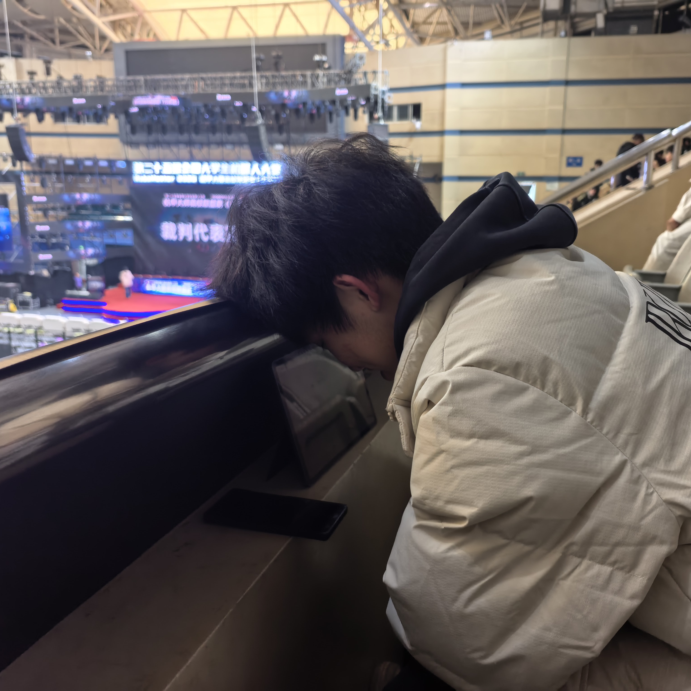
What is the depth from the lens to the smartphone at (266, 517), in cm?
80.6
